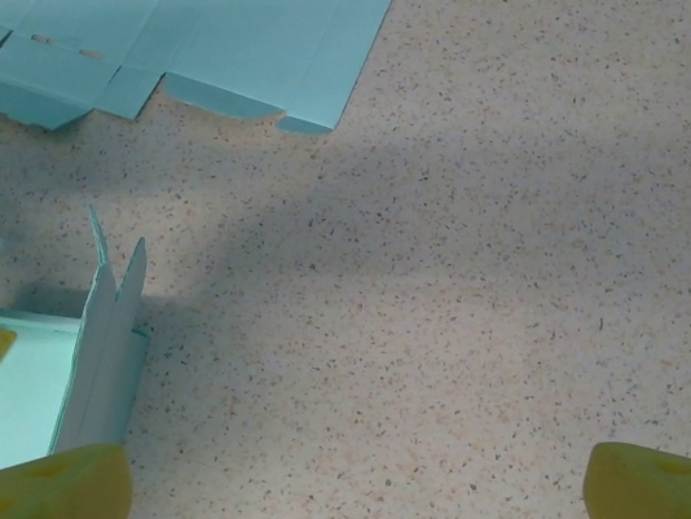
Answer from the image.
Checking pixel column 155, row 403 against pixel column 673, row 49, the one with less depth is pixel column 155, row 403.
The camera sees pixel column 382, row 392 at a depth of twelve inches.
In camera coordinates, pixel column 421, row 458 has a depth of twelve inches.
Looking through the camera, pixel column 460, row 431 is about twelve inches away.
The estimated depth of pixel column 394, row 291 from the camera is thirteen inches.
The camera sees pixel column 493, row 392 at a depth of twelve inches.
